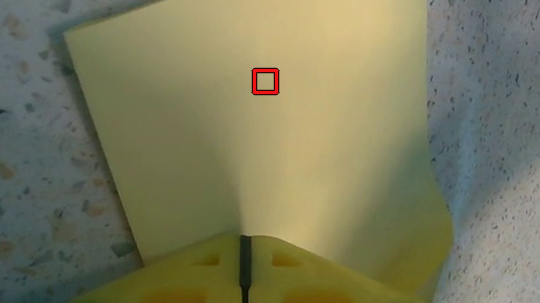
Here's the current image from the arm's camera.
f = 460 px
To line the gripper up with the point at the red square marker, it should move 0.1 inches to the right and 1.3 inches up.
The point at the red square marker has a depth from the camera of 3.6 inches.
